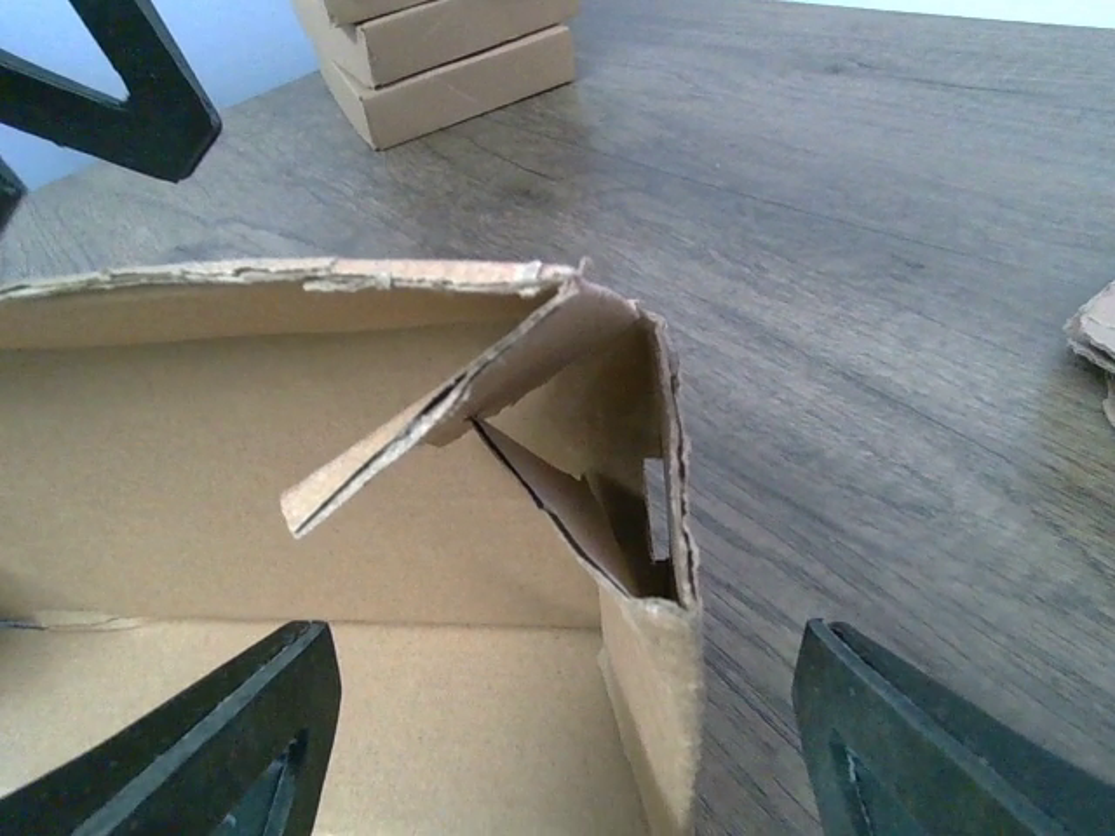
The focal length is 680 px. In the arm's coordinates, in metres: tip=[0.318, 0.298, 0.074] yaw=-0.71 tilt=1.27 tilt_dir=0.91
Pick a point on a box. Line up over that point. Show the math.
Box: pixel (485, 566)
Where the gripper would land: (614, 809)
Offset right in the image ≈ -0.023 m
Offset up in the image ≈ 0.041 m
Image right, in the arm's axes = (cos(yaw), sin(yaw)) = (cos(-0.71), sin(-0.71)) = (0.758, -0.652)
Image up, in the arm's axes = (-sin(yaw), cos(yaw)) = (0.652, 0.758)
Move = offset right * image right + offset up * image up = -0.023 * (0.758, -0.652) + 0.041 * (0.652, 0.758) = (0.009, 0.046) m
New position = tip + move = (0.318, 0.298) + (0.009, 0.046) = (0.327, 0.344) m
Distance to move = sqrt(0.009^2 + 0.046^2) = 0.047 m
Lined up before moving (within 0.02 m)? 0.047 >= 0.02, so no
